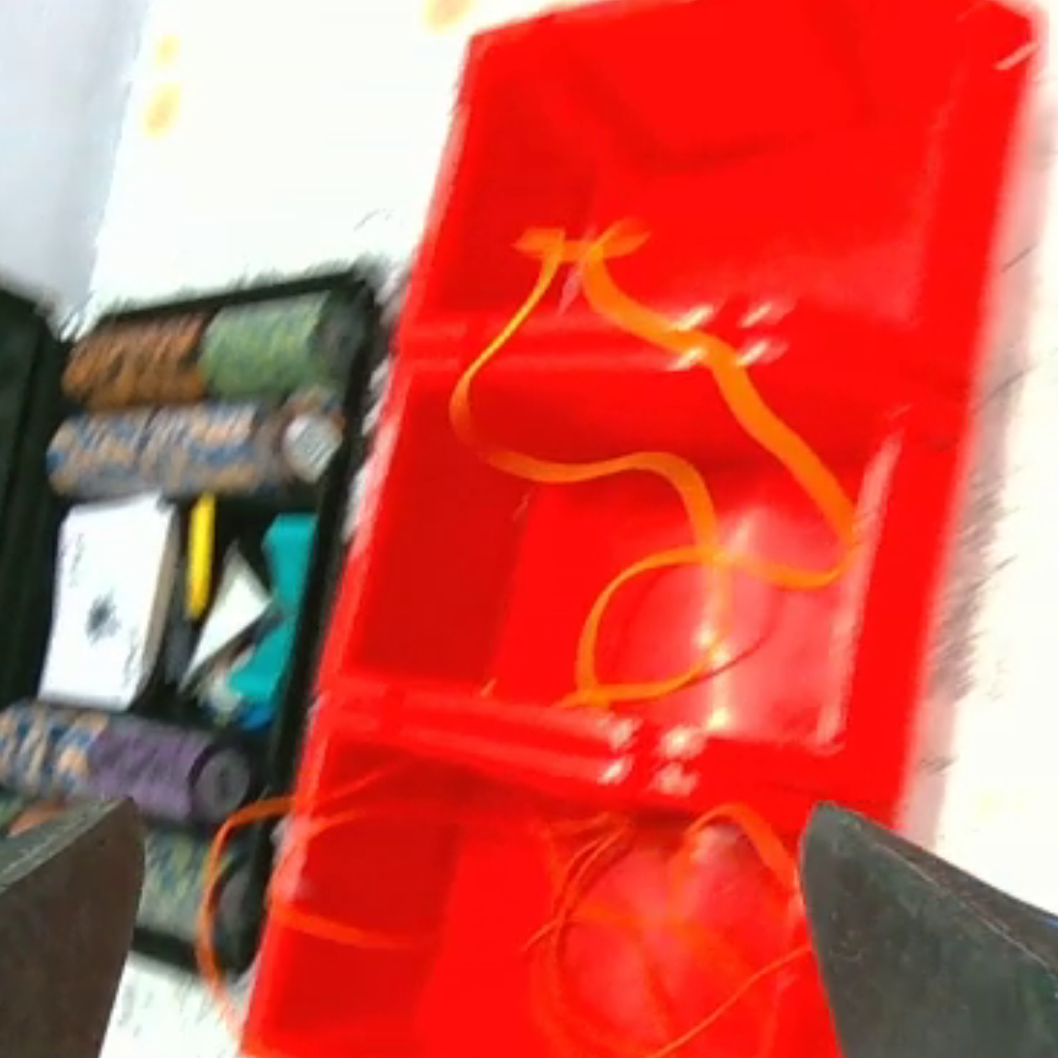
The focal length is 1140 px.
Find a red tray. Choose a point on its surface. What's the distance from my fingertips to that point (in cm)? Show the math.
Where the fingertips would meet: at (471, 832), depth: about 14.9 cm
Red tray: at (798, 149), depth: about 39.7 cm
Ahead = object depth - fingertip depth = 39.7 - 14.9 = 24.8 cm
Right of the fingertips: about 11.3 cm
Down from the fingertips: about -21.0 cm
Total distance = sqrt(ahead^2 + right^2 + down^2) = sqrt(24.8^2 + 11.3^2 + (-21.0)^2) = 34.4 cm
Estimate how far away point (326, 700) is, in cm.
37.5
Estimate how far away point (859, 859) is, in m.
0.13
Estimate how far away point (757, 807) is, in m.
0.30
